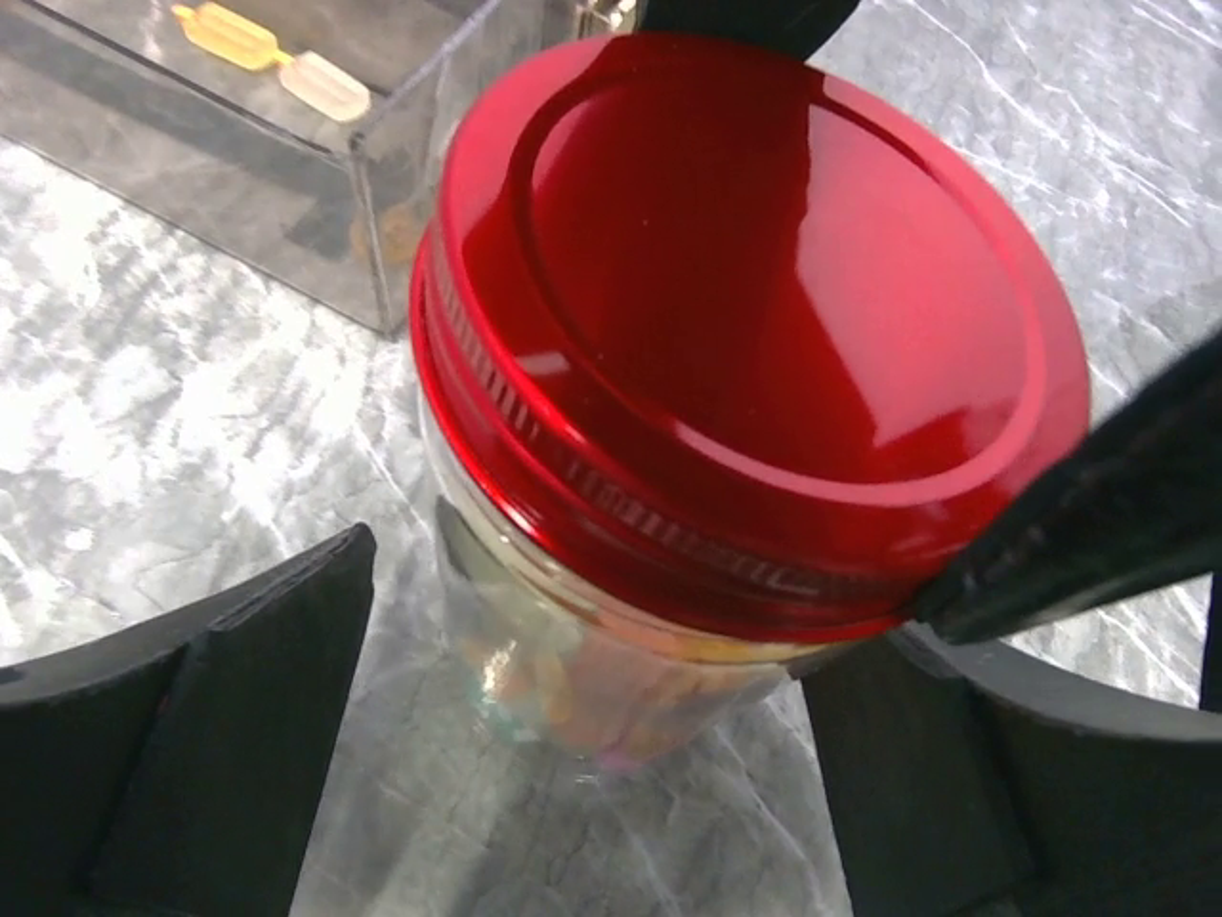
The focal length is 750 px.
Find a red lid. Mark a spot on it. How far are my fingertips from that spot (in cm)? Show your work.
Where the fingertips would meet: pixel (578, 552), depth ≈ 14.9 cm
Red lid: pixel (749, 348), depth ≈ 5.9 cm
Forward = object depth − fingertip depth = 5.9 − 14.9 = -9.0 cm
Right of the fingertips ≈ 1.7 cm
Down from the fingertips ≈ -2.7 cm
Distance = √(forward² + right² + down²) = √((-9.0)² + 1.7² + (-2.7)²) = 9.5 cm
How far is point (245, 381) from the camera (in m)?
0.19
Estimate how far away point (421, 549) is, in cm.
17.6
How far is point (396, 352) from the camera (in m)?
0.20
